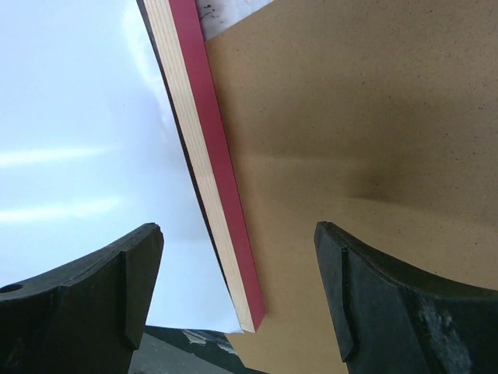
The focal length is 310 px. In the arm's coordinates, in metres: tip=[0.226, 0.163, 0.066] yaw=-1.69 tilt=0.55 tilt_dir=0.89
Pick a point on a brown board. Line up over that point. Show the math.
Brown board: at (359, 105)
Spot straight below the gripper: (277, 181)
Gap right in the picture ≈ 0.039 m
Gap up in the picture ≈ 0.052 m
Picture right, in the arm's axes = (cos(yaw), sin(yaw)) = (cos(-1.69), sin(-1.69)) = (-0.119, -0.993)
Picture up, in the arm's axes = (-sin(yaw), cos(yaw)) = (0.993, -0.119)
Move = gap right * picture right + gap up * picture up = 0.039 * (-0.119, -0.993) + 0.052 * (0.993, -0.119) = (0.047, -0.045) m
Goal = tip + move = (0.226, 0.163) + (0.047, -0.045) = (0.273, 0.118) m
Length of the move = sqrt(0.047^2 + (-0.045)^2) = 0.065 m
Lined up before the move (within 0.02 m)? 0.065 >= 0.02, so no
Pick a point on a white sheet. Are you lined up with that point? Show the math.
White sheet: at (94, 167)
Spot straight below the gripper: (277, 181)
Gap right in the picture ≈ -0.157 m
Gap up in the picture ≈ -0.023 m (as if seen from straight overhead; perspective puts the point's pixel above the landing spot)
Picture right, in the arm's axes = (cos(yaw), sin(yaw)) = (cos(-1.69), sin(-1.69)) = (-0.119, -0.993)
Picture up, in the arm's axes = (-sin(yaw), cos(yaw)) = (0.993, -0.119)
Move = gap right * picture right + gap up * picture up = -0.157 * (-0.119, -0.993) + (-0.023) * (0.993, -0.119) = (-0.004, 0.159) m
Goal = tip + move = (0.226, 0.163) + (-0.004, 0.159) = (0.222, 0.322) m
Length of the move = sqrt((-0.004)^2 + 0.159^2) = 0.159 m
Lined up (within 0.02 m)? 0.159 >= 0.02, so no
